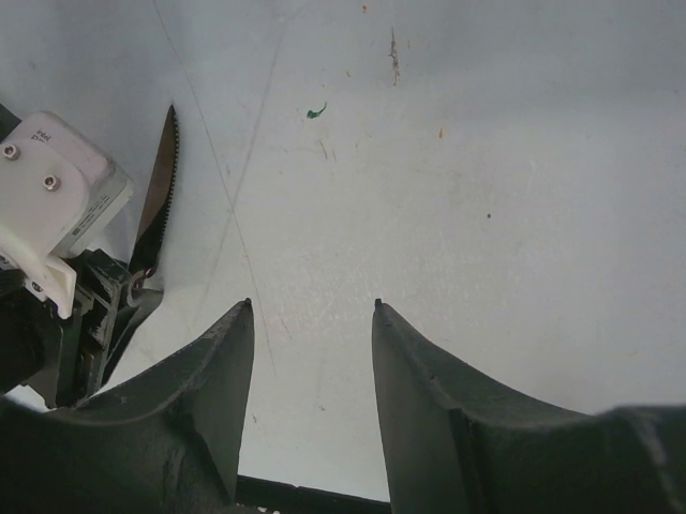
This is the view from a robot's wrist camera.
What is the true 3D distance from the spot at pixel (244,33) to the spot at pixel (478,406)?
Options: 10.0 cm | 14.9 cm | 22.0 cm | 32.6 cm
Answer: 22.0 cm
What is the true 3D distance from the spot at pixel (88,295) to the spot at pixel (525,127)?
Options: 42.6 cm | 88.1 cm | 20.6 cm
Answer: 20.6 cm
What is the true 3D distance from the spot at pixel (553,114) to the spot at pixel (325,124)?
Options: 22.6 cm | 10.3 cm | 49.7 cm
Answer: 10.3 cm
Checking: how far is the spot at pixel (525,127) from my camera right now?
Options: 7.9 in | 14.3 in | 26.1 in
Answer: 7.9 in
